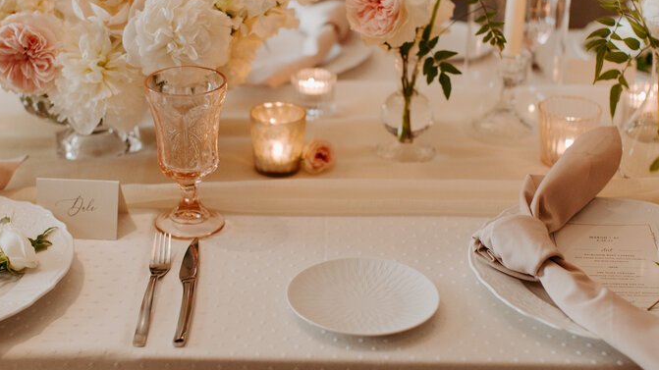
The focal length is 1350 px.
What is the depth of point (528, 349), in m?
1.154
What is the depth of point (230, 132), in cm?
154.5
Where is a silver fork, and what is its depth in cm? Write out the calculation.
Location: (150, 289)
Edge pixels: (137, 346), (165, 234)
Span in the image = sqrt((165 - 137)**2 + (346 - 234)**2) = 115 px
True span ~ 10.9 cm
Depth = focal length * true span / span in the image = 1350 * 10.9 / 115 = 128.0 cm
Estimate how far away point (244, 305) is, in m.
1.212
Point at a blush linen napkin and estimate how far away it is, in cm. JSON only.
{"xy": [583, 293], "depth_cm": 115.0}
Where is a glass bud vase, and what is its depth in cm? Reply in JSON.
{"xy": [655, 132], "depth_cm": 142.9}
